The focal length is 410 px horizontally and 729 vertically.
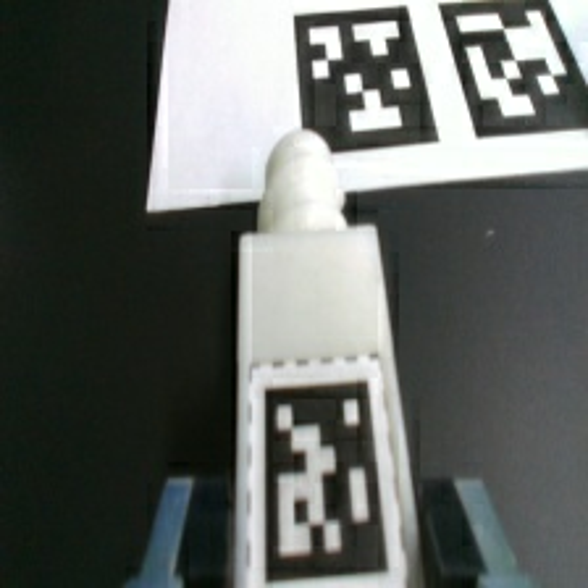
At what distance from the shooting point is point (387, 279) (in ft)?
0.404

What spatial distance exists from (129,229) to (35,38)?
0.078 meters

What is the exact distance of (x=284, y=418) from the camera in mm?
67

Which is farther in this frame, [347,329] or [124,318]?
[124,318]

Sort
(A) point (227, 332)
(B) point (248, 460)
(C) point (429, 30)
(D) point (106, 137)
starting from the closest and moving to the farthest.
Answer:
(B) point (248, 460) < (A) point (227, 332) < (D) point (106, 137) < (C) point (429, 30)

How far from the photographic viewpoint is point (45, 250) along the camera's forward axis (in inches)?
4.95

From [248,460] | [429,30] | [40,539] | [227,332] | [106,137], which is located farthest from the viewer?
[429,30]

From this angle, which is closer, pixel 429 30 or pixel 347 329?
pixel 347 329

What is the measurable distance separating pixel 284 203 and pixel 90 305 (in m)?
0.064

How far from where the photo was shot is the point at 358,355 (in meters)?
0.077

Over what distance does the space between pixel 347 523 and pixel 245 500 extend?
0.015 metres

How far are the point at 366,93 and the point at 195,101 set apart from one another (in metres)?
0.063

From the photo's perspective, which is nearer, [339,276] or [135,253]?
[339,276]

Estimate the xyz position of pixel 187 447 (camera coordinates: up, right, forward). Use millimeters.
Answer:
(-22, -28, 104)

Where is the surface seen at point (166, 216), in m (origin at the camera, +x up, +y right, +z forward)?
(0.013, -0.041, 0.131)

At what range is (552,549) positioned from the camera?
0.096 meters

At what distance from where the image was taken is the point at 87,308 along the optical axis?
0.387ft

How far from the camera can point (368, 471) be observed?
2.49 inches

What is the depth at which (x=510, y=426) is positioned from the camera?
107mm

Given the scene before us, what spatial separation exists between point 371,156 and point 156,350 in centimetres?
7.8

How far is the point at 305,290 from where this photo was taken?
3.26 inches

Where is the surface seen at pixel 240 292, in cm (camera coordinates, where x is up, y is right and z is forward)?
(0.0, -1.2, 8.4)
